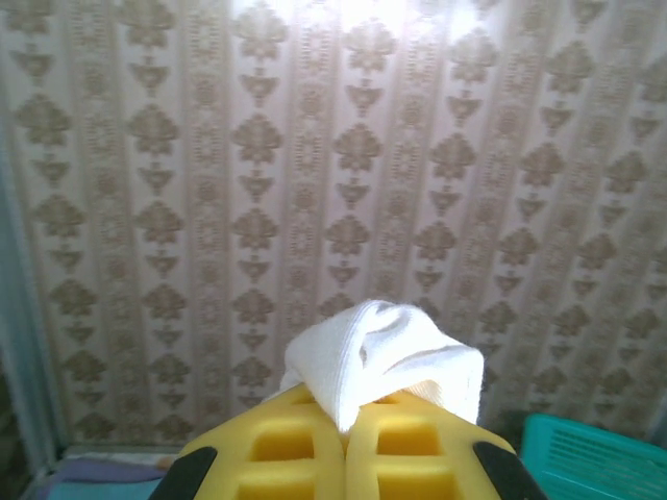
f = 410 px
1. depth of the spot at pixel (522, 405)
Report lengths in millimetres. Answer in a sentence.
The depth of the spot at pixel (522, 405) is 796 mm.
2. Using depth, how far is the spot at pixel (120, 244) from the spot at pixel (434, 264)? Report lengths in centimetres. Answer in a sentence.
The distance from the spot at pixel (120, 244) to the spot at pixel (434, 264) is 49.0 cm.
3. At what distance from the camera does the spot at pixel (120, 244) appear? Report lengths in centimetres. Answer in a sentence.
The spot at pixel (120, 244) has a depth from the camera of 61.1 cm.
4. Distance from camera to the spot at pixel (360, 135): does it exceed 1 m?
No
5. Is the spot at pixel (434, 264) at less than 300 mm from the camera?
No
